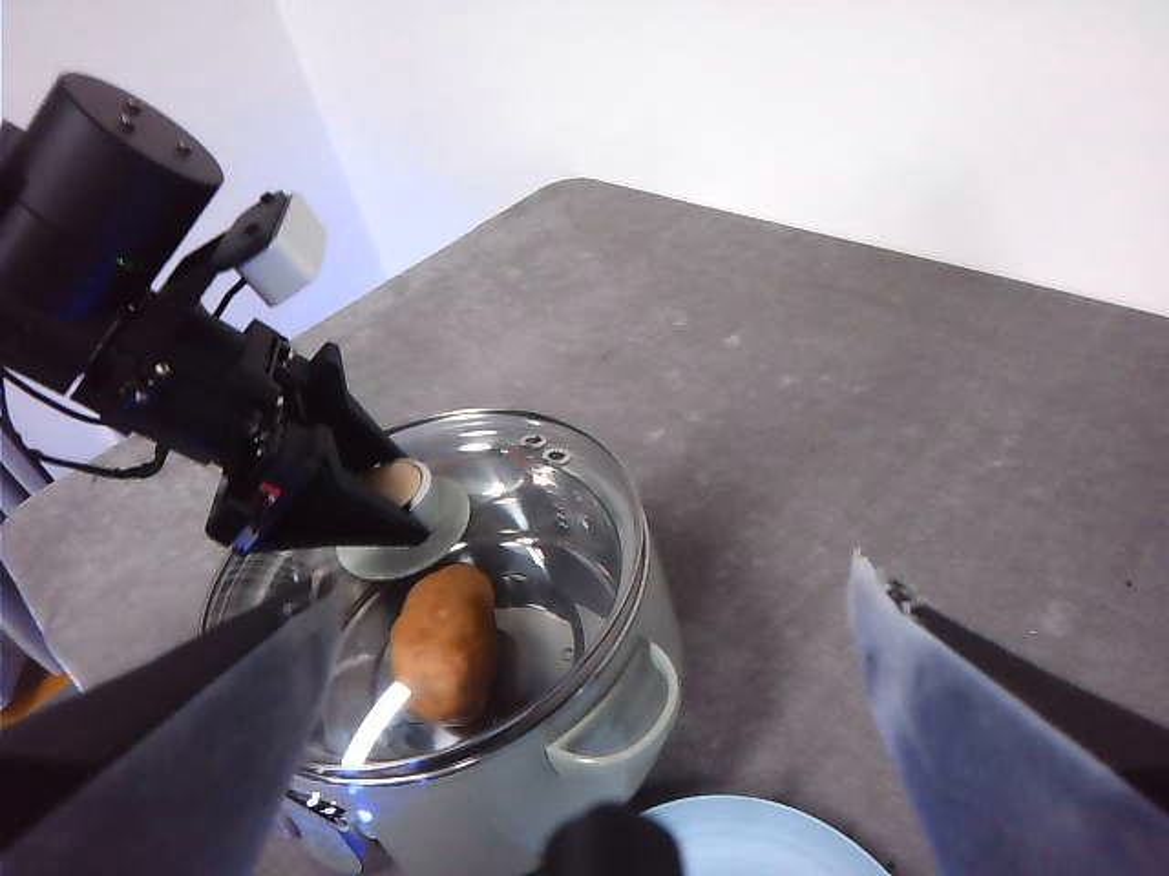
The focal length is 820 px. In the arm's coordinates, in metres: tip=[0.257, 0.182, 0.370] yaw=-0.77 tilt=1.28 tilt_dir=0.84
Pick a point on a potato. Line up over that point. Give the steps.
Potato: pixel (446, 641)
Going straight down, the gripper lands at: (643, 864)
Error right in the picture ~ -0.110 m
Error up in the picture ~ 0.193 m
Picture right, in the arm's axes = (cos(yaw), sin(yaw)) = (cos(-0.77), sin(-0.77)) = (0.718, -0.696)
Picture up, in the arm's axes = (-sin(yaw), cos(yaw)) = (0.696, 0.718)
Move = error right * picture right + error up * picture up = -0.110 * (0.718, -0.696) + 0.193 * (0.696, 0.718) = (0.055, 0.215) m
Goal = tip + move = (0.257, 0.182) + (0.055, 0.215) = (0.312, 0.397) m
Distance to move = sqrt(0.055**2 + 0.215**2) = 0.222 m
Lined up before the move (within 0.02 m)? 0.222 >= 0.02, so no
